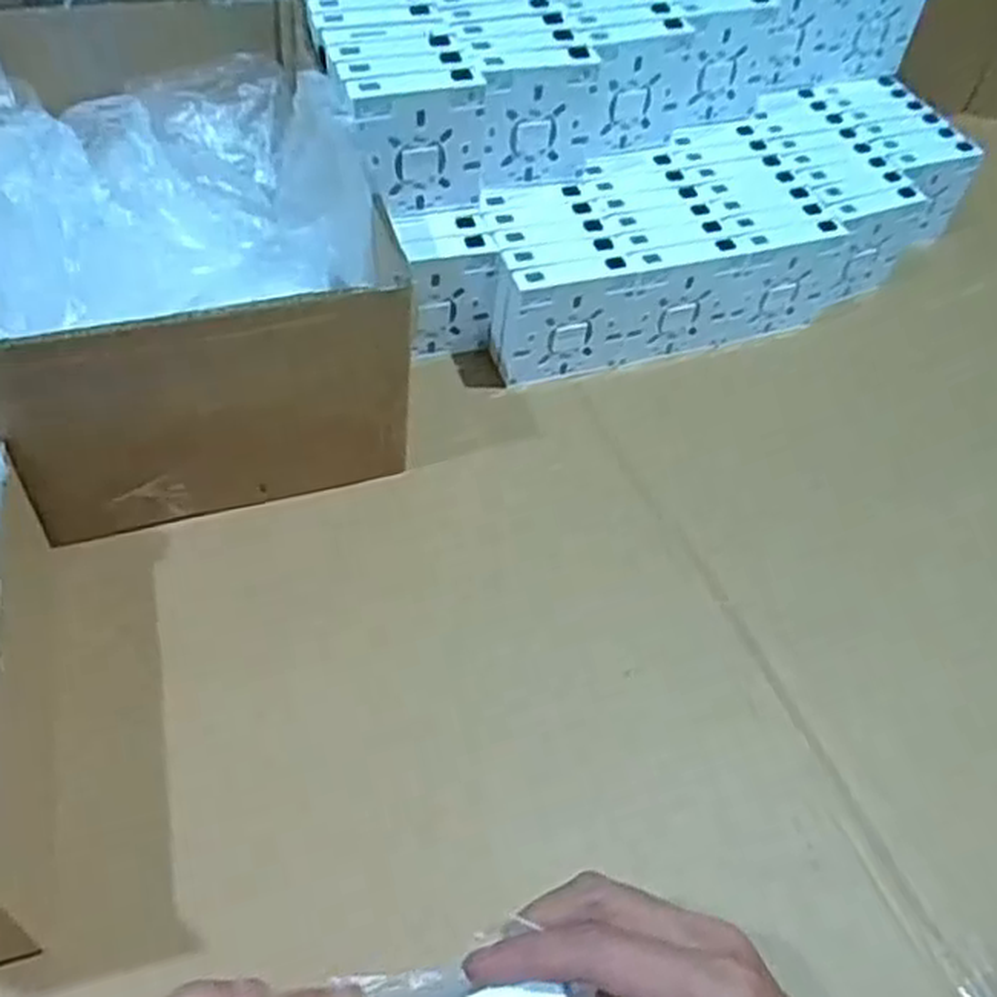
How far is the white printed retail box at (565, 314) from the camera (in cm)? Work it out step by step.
Edges: (491, 322), (614, 322)
True size ≈ 8.5 cm
Size in the image = 614 − 491 = 123 px
Focal length ≈ 910 px
Distance from the camera = focal length × true size ÷ size in the image = 910 × 8.5 ÷ 123 = 62.9 cm
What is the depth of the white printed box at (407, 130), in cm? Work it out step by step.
Edges: (415, 73), (415, 211)
True size ≈ 8.9 cm
Size in the image = 211 − 73 = 138 px
Distance from the camera = focal length × true size ÷ size in the image = 910 × 8.9 ÷ 138 = 58.7 cm
